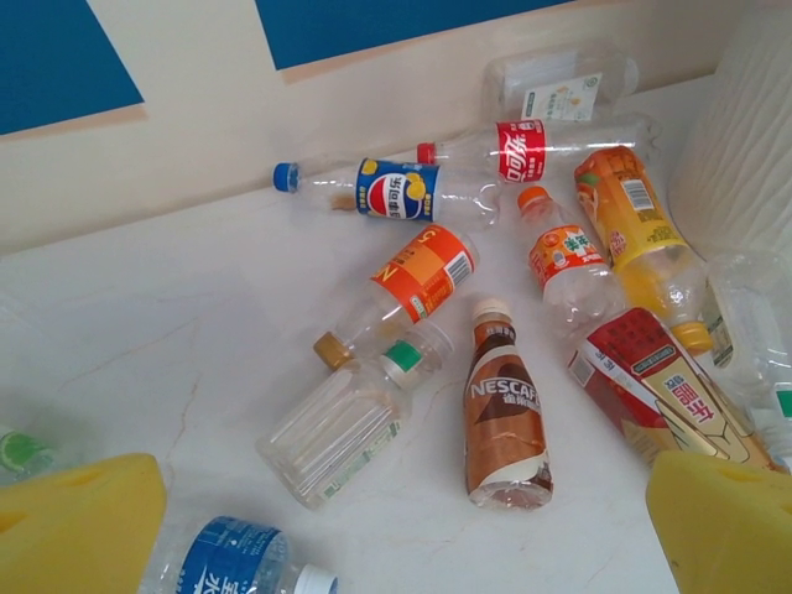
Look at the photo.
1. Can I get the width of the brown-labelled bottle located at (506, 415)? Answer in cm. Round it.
Roughly 5 cm
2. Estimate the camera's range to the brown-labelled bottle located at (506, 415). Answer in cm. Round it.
Roughly 33 cm
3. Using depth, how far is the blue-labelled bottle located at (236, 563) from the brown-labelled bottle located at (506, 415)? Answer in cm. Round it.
Roughly 19 cm
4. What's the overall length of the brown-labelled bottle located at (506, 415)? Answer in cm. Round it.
Roughly 15 cm
